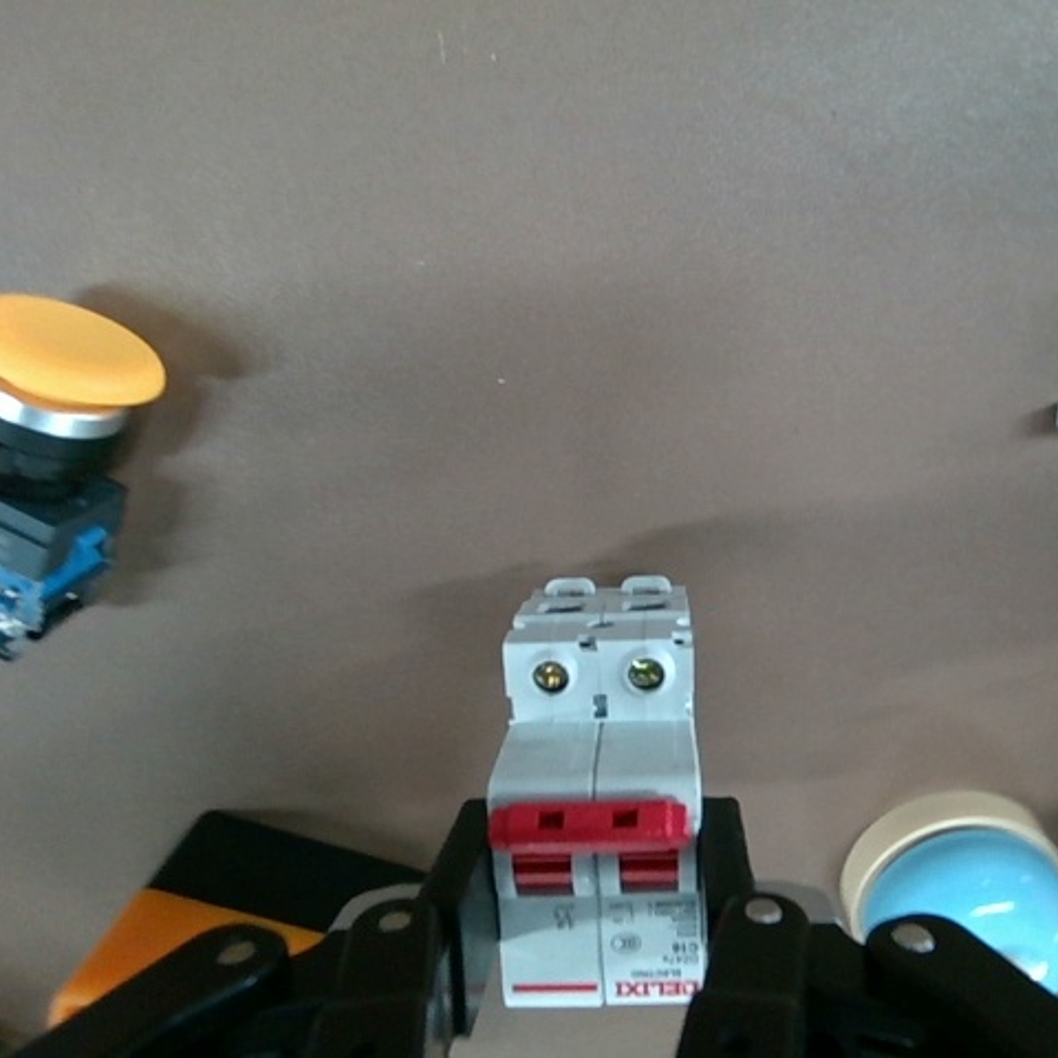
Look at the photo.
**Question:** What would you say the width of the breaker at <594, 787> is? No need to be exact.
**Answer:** about 0.04 metres

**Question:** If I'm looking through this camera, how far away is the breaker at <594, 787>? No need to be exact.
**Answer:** about 0.14 metres

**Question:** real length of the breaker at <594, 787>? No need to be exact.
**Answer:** about 0.08 metres

